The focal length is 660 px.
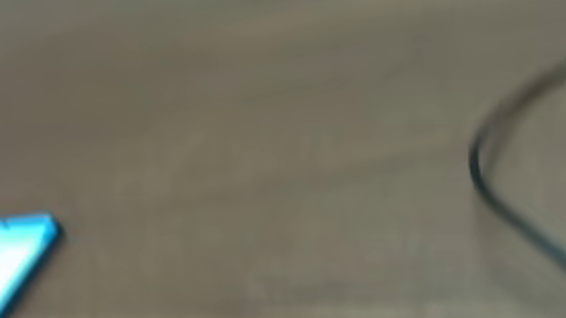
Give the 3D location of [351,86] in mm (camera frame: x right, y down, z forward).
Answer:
(46, -47, 440)

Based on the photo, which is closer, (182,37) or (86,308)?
(86,308)

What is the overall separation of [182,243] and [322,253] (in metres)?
0.084

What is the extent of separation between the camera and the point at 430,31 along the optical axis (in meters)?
0.470

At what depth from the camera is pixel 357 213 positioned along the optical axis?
33.3 cm

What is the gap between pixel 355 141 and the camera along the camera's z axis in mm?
386

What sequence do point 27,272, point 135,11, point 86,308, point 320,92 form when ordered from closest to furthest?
point 86,308, point 27,272, point 320,92, point 135,11

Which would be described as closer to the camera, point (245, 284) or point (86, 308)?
point (245, 284)

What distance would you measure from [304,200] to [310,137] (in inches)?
2.35

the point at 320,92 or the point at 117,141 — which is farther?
the point at 117,141

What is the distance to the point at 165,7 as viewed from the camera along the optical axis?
656 millimetres

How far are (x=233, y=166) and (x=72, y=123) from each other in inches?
7.00

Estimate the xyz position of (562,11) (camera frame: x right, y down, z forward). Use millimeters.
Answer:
(189, -100, 437)

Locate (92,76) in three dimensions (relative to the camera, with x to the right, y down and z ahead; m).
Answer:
(-0.157, -0.067, 0.588)

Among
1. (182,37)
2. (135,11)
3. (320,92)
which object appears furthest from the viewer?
(135,11)

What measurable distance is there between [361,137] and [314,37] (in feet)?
0.516

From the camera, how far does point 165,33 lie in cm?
62.0

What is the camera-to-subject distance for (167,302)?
1.055 ft

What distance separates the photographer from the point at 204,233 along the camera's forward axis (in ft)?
1.173

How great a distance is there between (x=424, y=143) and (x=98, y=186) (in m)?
0.207

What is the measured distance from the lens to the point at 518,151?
333mm

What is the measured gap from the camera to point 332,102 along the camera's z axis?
1.408ft

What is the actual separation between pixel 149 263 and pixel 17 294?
0.245ft
